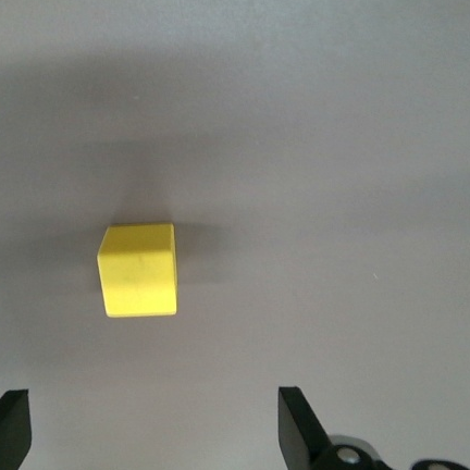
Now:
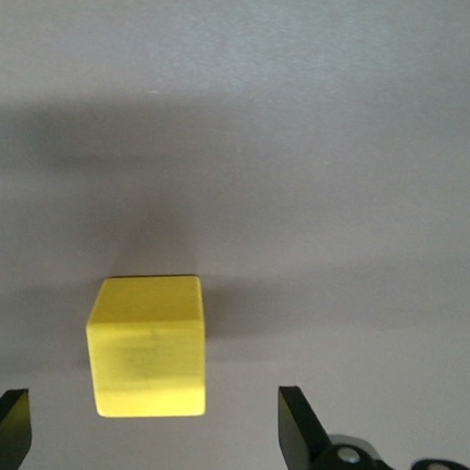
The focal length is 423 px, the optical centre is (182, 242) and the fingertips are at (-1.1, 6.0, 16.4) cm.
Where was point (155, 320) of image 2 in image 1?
[142, 250]
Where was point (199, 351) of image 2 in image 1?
[171, 272]
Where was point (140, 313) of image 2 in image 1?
[133, 245]
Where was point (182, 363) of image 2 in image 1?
[160, 280]
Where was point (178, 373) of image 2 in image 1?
[158, 286]
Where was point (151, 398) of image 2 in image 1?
[141, 304]
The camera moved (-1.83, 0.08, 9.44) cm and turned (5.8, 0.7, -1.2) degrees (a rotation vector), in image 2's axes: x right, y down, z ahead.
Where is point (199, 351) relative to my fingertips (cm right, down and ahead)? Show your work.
Match in image 1: (171, 272)
Lens distortion: small
Corrected for the turn = (171, 272) rotated by (-5.8, -0.7, 1.2) degrees = (165, 315)
Shift in y = 315 - 351 = -36 px
Pixels from centre = 315 - 242 = 73 px
Depth = (focal length * move down - pixels from centre * move ahead) / shift = (423 * 0.08 - 73 * 9.44) / (-36) = (33.84 - 689.12) / (-36) = -655.28 / (-36) = 18.2 cm
Right of the camera = (x - centre x) * depth / focal length = (199 - 182) * 18.2 / 423 = 0.7 cm
Down from the camera = (y - centre y) * depth / focal length = (351 - 242) * 18.2 / 423 = 4.7 cm
From the fingertips = (right, down, depth) - fingertips = (0.7, 4.7, 18.2) - (-1.1, 6.0, 16.4) = (1.8, -1.3, 1.8) cm
Between the fingers? no
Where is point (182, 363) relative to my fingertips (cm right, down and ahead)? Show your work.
Match in image 1: (160, 280)
Lens distortion: small
Corrected for the turn = (160, 280) rotated by (-5.8, -0.7, 1.2) degrees = (153, 323)
Shift in y = 323 - 363 = -40 px
Pixels from centre = 323 - 242 = 81 px
Depth = (focal length * move down - pixels from centre * move ahead) / shift = (423 * 0.08 - 81 * 9.44) / (-40) = (33.84 - 764.64) / (-40) = -730.8 / (-40) = 18.3 cm
Right of the camera = (x - centre x) * depth / focal length = (182 - 182) * 18.3 / 423 = 0.0 cm
Down from the camera = (y - centre y) * depth / focal length = (363 - 242) * 18.3 / 423 = 5.2 cm
From the fingertips = (right, down, depth) - fingertips = (0.0, 5.2, 18.3) - (-1.1, 6.0, 16.4) = (1.1, -0.8, 1.9) cm
Between the fingers? no
